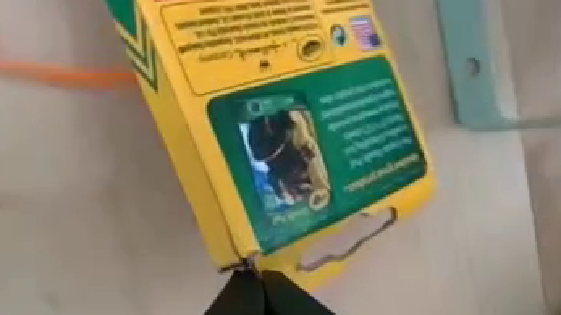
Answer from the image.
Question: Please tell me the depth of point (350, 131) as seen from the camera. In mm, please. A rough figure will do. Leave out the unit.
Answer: 125

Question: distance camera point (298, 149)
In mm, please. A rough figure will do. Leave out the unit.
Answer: 114

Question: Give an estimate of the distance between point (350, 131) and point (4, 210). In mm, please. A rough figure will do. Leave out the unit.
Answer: 93

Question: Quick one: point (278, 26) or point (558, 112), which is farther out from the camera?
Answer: point (558, 112)

